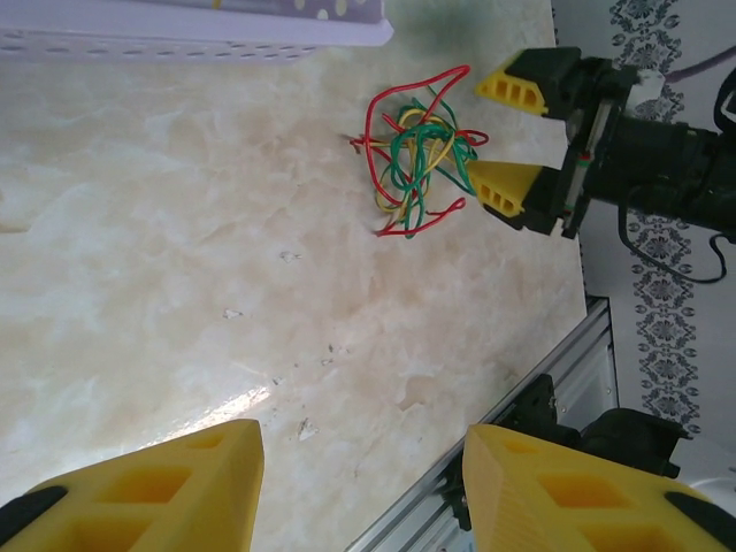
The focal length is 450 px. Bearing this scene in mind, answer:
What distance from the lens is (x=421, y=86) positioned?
37.0 cm

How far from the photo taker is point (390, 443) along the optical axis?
35.5 centimetres

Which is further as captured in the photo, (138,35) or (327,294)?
(327,294)

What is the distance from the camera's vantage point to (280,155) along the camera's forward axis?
0.281 metres

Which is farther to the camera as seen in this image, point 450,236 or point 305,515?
point 450,236

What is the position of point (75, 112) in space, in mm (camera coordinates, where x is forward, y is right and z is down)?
(206, -131, -77)

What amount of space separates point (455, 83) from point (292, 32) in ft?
0.830

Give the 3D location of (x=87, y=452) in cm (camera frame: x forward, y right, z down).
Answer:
(21.2, -12.9, 8.2)

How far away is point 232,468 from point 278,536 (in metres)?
0.250

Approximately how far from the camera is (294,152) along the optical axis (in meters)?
0.288

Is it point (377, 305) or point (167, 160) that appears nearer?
point (167, 160)

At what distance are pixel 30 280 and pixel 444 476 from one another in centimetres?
35.1

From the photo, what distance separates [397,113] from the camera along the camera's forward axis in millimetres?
351

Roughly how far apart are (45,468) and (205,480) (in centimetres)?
18.7

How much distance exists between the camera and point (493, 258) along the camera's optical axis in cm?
45.1

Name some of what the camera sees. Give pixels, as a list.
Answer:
- cables [418,160]

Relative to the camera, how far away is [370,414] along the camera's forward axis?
1.112ft

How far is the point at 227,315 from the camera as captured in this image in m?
0.259
